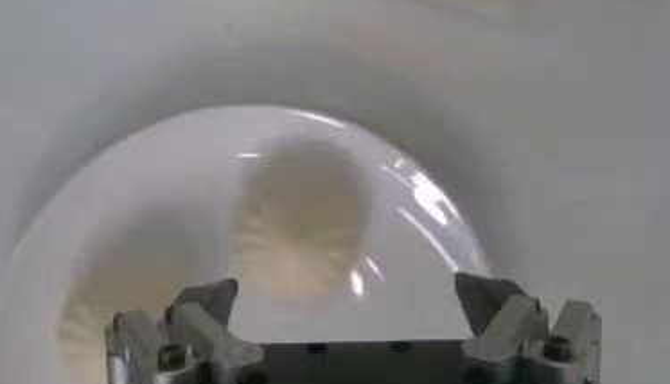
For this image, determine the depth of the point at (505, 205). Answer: Around 40.7cm
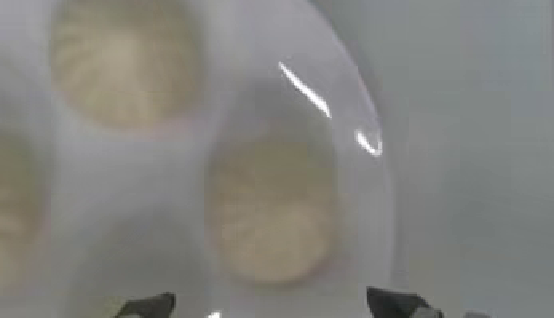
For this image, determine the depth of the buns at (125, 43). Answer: Around 29.3cm
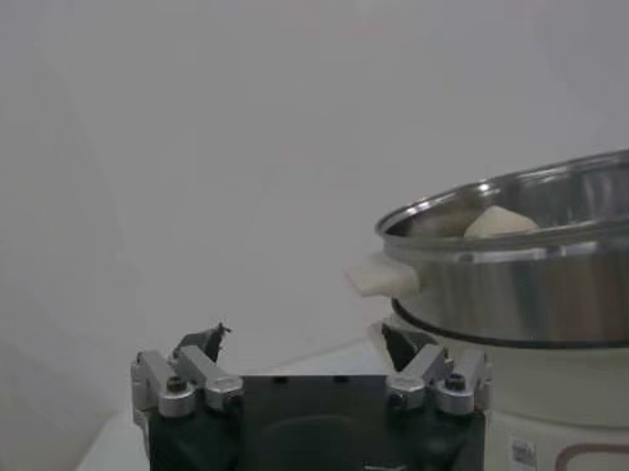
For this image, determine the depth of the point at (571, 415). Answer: Around 27.4cm
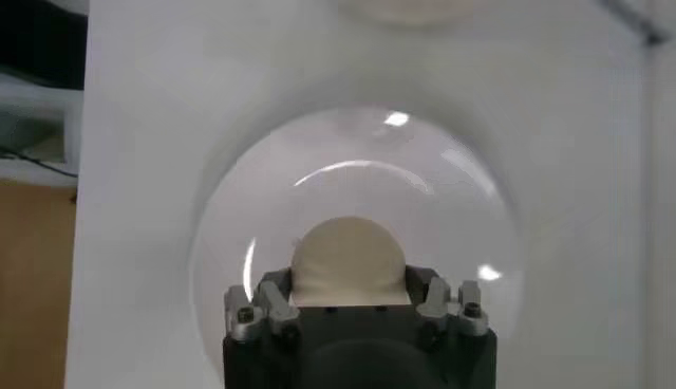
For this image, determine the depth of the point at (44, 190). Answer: Around 99.1cm
